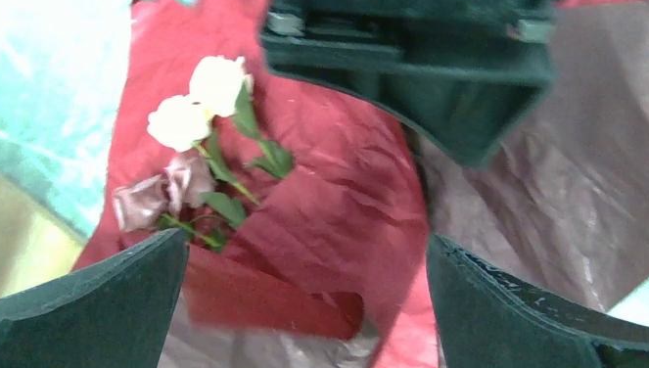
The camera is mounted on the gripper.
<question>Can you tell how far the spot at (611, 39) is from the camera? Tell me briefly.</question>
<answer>The spot at (611, 39) sits 256 mm from the camera.</answer>
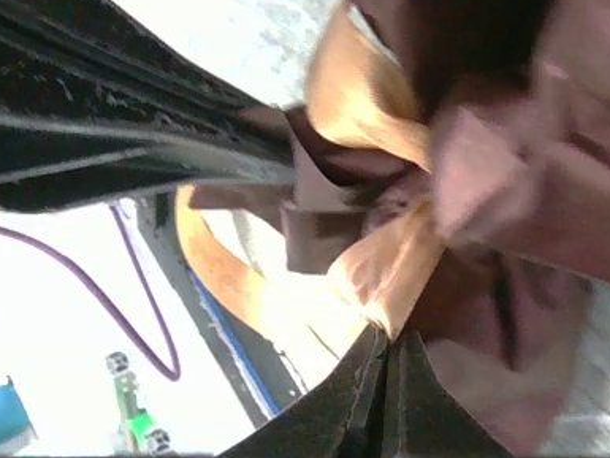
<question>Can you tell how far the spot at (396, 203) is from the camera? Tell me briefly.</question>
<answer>The spot at (396, 203) sits 149 mm from the camera.</answer>
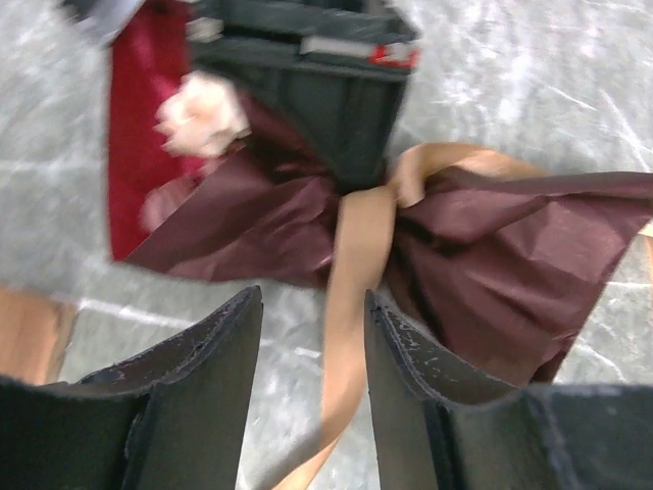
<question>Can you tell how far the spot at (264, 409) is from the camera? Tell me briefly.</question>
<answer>The spot at (264, 409) sits 266 mm from the camera.</answer>
